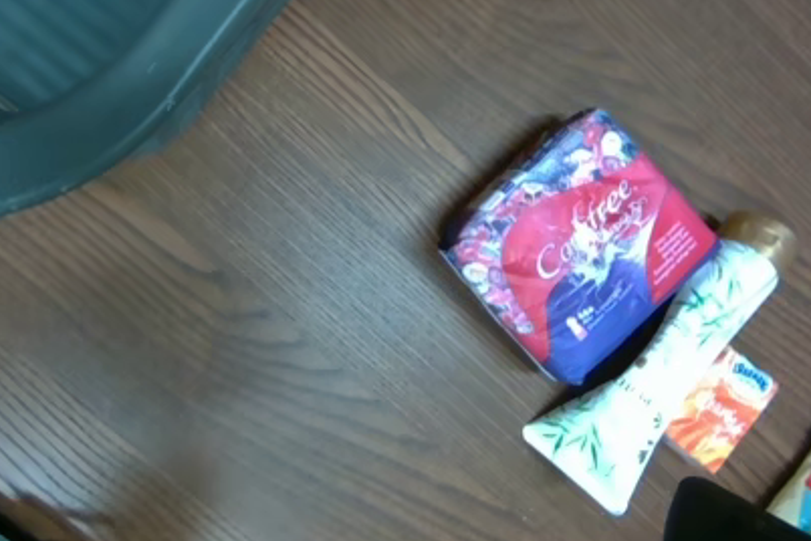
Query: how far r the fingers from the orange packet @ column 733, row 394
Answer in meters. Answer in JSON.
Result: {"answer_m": 0.434}
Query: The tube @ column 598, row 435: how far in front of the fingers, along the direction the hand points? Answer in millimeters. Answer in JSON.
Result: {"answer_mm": 251}
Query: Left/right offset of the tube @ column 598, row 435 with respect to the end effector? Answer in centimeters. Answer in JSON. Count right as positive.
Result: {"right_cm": 17.7}
